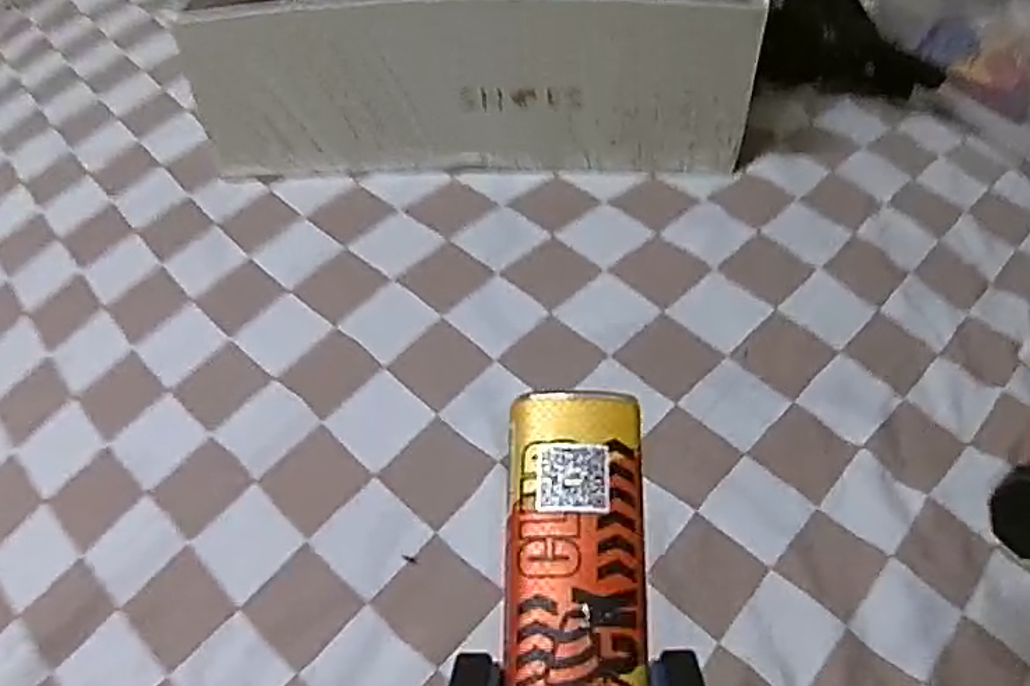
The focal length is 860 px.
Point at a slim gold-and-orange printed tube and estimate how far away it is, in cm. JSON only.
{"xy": [576, 622], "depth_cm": 11.8}
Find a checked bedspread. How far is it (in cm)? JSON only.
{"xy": [155, 414], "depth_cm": 36.6}
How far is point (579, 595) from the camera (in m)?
0.12
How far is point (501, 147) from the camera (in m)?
0.45
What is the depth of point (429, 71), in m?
0.41
